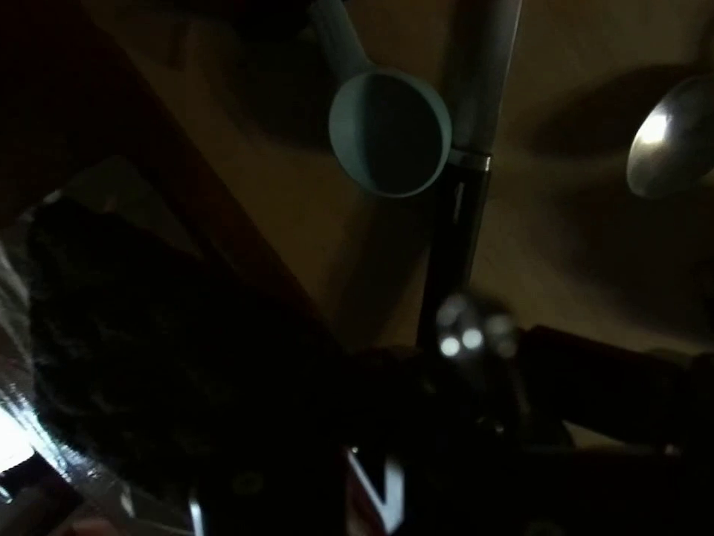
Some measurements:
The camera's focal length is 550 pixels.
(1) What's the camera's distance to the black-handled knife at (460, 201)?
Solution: Depth: 31 cm.
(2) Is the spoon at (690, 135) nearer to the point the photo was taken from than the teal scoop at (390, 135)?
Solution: yes
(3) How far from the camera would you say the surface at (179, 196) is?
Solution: About 23 cm.
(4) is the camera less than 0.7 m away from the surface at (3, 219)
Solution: yes
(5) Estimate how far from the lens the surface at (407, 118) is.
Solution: 30 cm from the camera.
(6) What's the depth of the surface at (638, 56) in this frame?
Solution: The camera is 25 cm from the surface at (638, 56).
